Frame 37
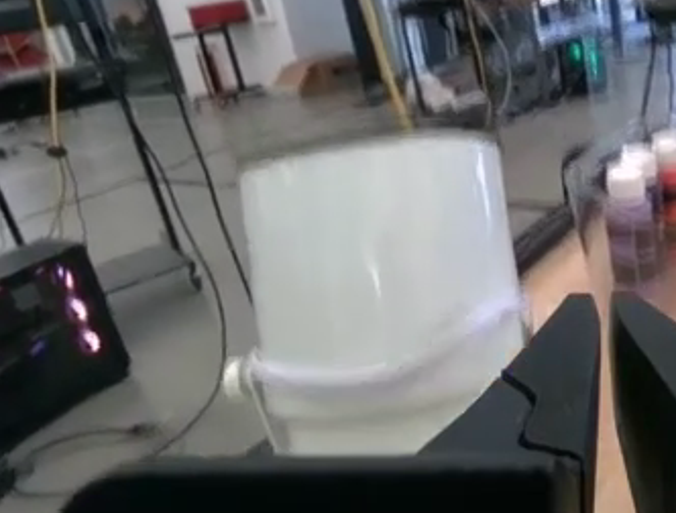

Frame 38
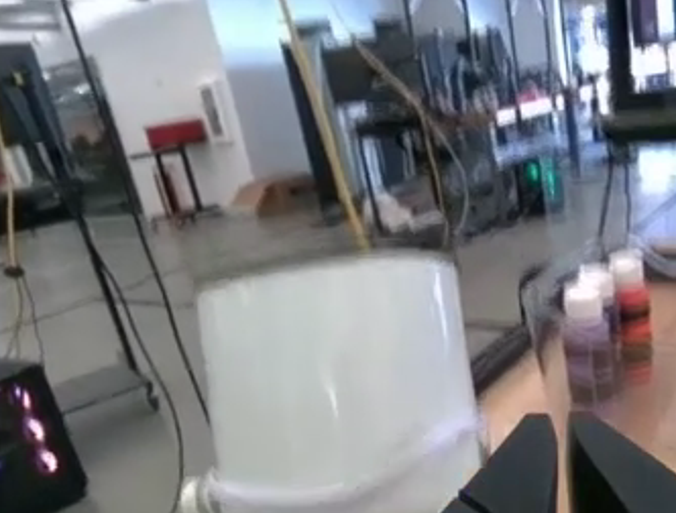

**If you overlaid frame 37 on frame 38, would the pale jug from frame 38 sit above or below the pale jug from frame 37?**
below

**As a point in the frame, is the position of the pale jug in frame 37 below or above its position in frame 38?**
above

